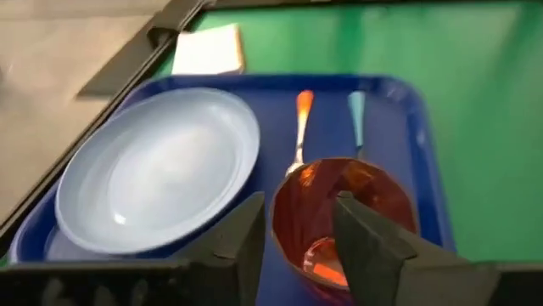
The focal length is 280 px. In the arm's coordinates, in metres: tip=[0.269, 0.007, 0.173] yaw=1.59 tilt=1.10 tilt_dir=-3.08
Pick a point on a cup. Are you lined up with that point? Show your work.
Cup: pixel (307, 211)
Spot straight below the gripper: below the image
Offset right in the image ≈ 0.008 m
Offset up in the image ≈ 0.066 m
Image right, in the arm's axes = (cos(yaw), sin(yaw)) = (cos(1.59), sin(1.59)) = (-0.019, 1.000)
Image up, in the arm's axes = (-sin(yaw), cos(yaw)) = (-1.000, -0.019)
Move = offset right × image right + offset up × image up = 0.008 × (-0.019, 1.000) + 0.066 × (-1.000, -0.019) = (-0.066, 0.007) m
Goal = tip + move = (0.269, 0.007) + (-0.066, 0.007) = (0.203, 0.014) m
Distance to move = √((-0.066)² + 0.007²) = 0.066 m
Lined up (within 0.02 m)? 0.066 ≥ 0.02, so no
